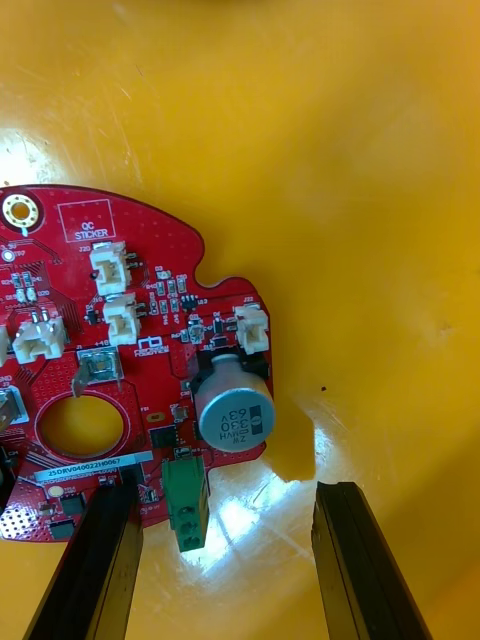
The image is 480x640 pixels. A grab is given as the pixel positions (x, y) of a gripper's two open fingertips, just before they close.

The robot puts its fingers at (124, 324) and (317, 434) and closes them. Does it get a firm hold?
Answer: Yes

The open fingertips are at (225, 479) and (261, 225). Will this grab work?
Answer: Yes

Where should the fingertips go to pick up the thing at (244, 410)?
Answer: [[89, 399], [366, 354]]

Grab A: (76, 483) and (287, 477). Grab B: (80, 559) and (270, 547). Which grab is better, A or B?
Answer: A

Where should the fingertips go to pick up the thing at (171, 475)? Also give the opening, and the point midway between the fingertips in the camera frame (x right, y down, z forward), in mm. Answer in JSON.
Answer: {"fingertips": [[123, 501], [245, 486]], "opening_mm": 32, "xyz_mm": [-12, 48, 101]}

